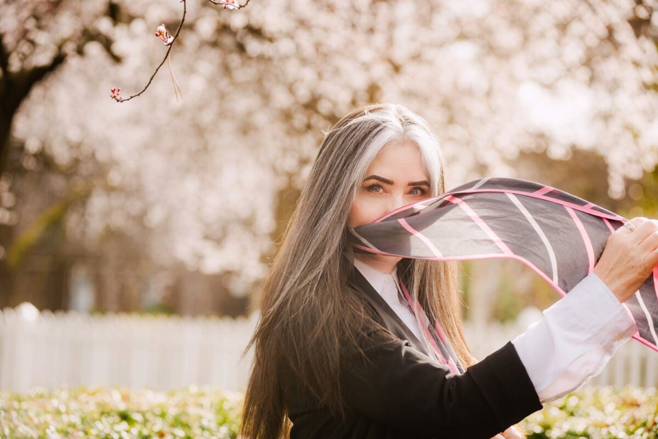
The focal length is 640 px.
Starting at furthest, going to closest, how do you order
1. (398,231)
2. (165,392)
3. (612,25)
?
1. (612,25)
2. (165,392)
3. (398,231)

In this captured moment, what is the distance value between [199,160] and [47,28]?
3936mm

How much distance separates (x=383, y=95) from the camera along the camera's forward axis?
8188 millimetres

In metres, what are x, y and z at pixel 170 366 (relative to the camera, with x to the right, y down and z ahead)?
(-2.24, 2.07, 8.97)

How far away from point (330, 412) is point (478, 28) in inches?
285

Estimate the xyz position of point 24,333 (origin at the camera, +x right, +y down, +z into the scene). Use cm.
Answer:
(-410, 154, 857)

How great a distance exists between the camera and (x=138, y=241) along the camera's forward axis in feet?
57.5

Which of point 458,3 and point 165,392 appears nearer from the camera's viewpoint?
point 165,392

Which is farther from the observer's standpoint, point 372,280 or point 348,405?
point 372,280

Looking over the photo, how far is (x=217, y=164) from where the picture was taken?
1052cm

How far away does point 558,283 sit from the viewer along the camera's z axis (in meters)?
1.67

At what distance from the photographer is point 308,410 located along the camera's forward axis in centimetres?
181

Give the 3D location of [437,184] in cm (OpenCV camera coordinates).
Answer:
(35, -11, 205)

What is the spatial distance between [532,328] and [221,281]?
24387 millimetres

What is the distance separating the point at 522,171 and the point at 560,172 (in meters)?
2.45

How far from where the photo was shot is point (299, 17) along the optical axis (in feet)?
24.6

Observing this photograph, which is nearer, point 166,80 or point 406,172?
point 406,172

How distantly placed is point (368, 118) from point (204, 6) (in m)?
5.90

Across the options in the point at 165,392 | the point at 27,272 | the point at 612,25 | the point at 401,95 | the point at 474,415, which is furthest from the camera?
the point at 27,272

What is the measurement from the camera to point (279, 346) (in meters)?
1.83

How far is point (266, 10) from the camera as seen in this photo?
7355 millimetres

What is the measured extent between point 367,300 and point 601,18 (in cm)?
615

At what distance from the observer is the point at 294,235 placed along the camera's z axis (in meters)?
2.03
